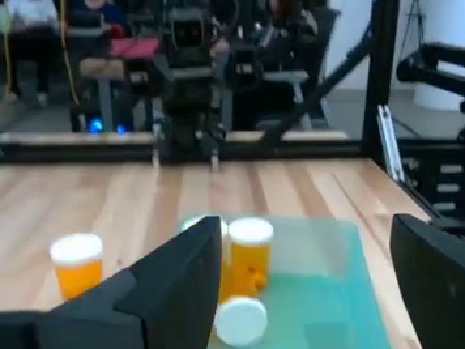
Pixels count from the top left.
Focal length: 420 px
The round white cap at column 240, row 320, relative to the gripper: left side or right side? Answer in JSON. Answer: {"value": "left"}
